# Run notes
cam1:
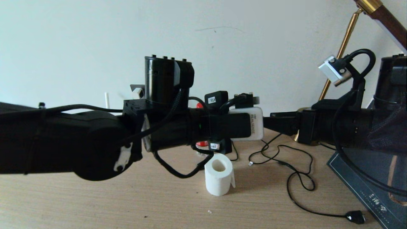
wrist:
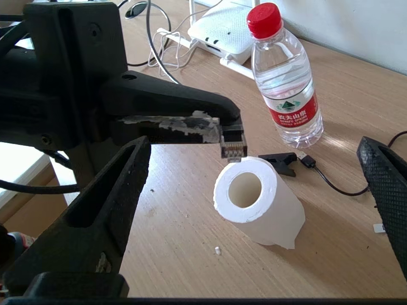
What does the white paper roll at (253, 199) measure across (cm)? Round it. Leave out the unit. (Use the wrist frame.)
7

